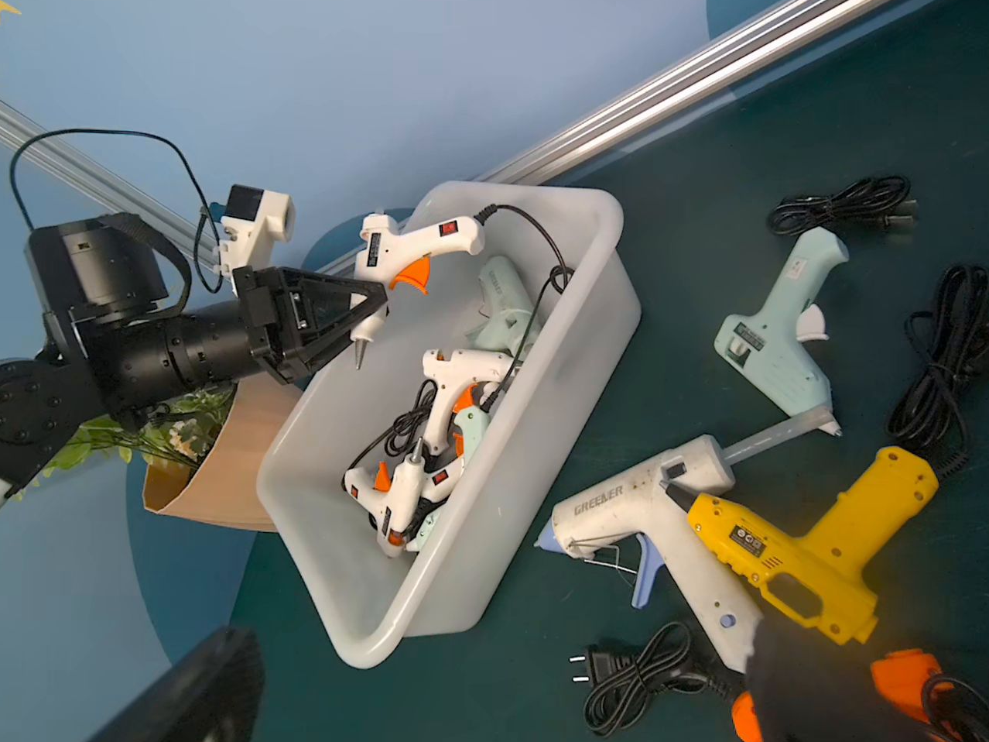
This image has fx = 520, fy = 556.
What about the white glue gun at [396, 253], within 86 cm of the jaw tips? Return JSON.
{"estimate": true}
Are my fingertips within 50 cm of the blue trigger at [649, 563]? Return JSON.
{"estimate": true}
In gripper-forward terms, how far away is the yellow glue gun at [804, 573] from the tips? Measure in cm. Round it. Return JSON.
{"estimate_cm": 17}
